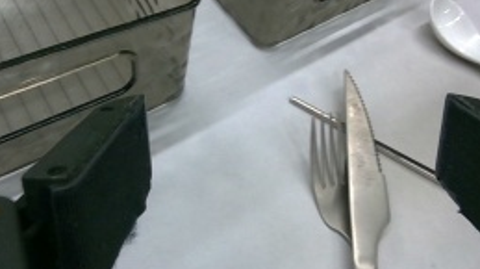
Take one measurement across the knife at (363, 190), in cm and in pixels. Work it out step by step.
Physical size ≈ 2.0 cm
Edges: (348, 191), (385, 189)
Apparent size = sqrt((385 - 348)^2 + (191 - 189)^2) = 37 px
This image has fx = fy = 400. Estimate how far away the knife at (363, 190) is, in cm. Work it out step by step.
Distance from the camera = focal length * physical size / apparent size = 400 * 2.0 / 37 = 21.6 cm
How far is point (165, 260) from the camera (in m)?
0.183
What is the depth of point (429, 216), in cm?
22.6
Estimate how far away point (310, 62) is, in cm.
27.4
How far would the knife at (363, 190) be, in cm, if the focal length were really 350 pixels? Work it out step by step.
Distance from the camera = focal length * physical size / apparent size = 350 * 2.0 / 37 = 18.9 cm
